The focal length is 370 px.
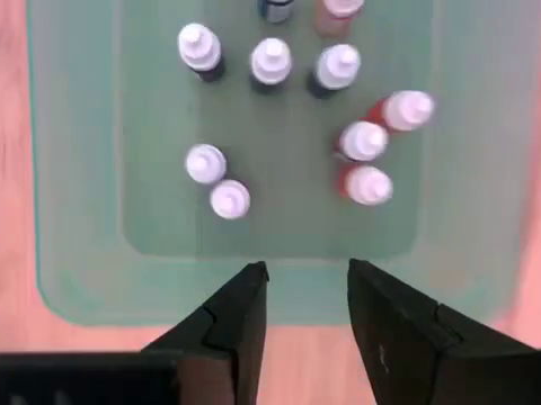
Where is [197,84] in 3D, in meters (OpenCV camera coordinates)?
(-0.038, -0.062, 0.192)

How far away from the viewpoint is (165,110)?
0.193 metres

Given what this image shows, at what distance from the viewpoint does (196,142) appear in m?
0.195

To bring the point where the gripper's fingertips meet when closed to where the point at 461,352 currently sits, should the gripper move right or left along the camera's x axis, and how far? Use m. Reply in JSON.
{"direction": "right", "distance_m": 0.019}

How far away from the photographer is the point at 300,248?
0.204 meters

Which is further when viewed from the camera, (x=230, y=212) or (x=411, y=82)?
(x=411, y=82)

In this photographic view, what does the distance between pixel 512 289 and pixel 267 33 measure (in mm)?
203

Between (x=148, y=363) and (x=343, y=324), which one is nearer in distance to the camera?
(x=148, y=363)

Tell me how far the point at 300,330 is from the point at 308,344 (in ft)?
0.034

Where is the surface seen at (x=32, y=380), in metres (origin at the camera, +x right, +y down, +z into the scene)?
(-0.023, 0.018, 0.035)

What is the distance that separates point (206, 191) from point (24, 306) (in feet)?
0.396

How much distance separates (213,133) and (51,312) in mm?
135

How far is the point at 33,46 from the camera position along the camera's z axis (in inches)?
7.33

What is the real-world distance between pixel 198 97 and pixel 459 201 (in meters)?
0.156

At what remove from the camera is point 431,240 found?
0.208 metres

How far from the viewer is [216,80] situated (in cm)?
19.2

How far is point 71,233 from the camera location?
0.646 feet

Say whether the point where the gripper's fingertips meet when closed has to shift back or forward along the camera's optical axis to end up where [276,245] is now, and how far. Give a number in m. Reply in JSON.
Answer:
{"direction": "forward", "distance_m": 0.094}

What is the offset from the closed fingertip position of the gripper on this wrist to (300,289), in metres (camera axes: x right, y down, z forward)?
(0.007, 0.029, 0.097)

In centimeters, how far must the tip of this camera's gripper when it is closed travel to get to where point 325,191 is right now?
9.8

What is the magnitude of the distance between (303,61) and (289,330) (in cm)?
15.0

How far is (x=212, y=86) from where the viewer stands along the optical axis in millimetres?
193

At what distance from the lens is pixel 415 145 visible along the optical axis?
0.202 metres

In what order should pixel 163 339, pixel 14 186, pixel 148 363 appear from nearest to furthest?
pixel 148 363 → pixel 163 339 → pixel 14 186

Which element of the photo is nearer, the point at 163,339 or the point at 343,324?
the point at 163,339

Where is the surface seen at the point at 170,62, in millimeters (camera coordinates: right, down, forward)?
(-52, -73, 191)

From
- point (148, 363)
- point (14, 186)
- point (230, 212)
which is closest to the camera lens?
point (148, 363)
